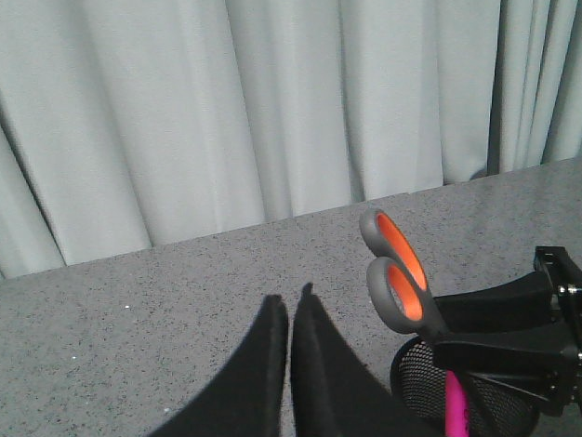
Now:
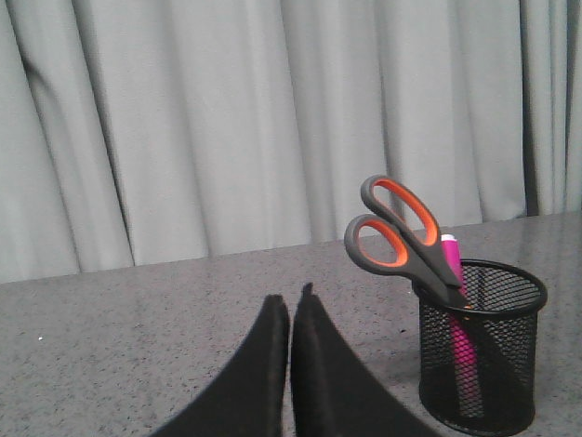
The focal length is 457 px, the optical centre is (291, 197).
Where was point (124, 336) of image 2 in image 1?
[60, 385]
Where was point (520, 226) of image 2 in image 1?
[481, 192]
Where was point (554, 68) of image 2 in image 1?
[534, 14]
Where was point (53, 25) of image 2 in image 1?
out of view
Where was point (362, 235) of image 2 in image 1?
[319, 210]
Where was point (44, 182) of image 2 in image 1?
out of view
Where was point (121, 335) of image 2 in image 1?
[56, 384]
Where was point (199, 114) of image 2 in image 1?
[122, 87]
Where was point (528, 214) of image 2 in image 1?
[488, 169]
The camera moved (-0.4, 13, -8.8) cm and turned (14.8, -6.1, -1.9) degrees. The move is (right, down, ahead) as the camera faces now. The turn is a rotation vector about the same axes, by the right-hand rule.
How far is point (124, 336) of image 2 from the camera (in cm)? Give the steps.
Match in image 1: (60, 385)
Lens distortion: small
With the camera's turn undone = (60, 385) rotated by (-14.8, 6.1, 1.9) degrees = (80, 520)
Disparity in y = 520 − 336 = 184 px
Pixels from centre = 520 − 197 = 323 px
Depth = (focal length × move down − pixels from centre × move ahead) ÷ disparity = (457 × 13 − 323 × (-8.8)) ÷ 184 = (5941 − (-2842.4)) ÷ 184 = 8783.4 ÷ 184 = 47.7 cm
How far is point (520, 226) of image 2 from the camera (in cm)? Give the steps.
Match in image 1: (481, 192)
Lens distortion: small
With the camera's turn undone = (481, 192) rotated by (-14.8, 6.1, 1.9) degrees = (547, 323)
Disparity in y = 323 − 226 = 97 px
Pixels from centre = 323 − 197 = 126 px
Depth = (focal length × move down − pixels from centre × move ahead) ÷ disparity = (457 × 13 − 126 × (-8.8)) ÷ 97 = (5941 − (-1108.8)) ÷ 97 = 7049.8 ÷ 97 = 72.7 cm
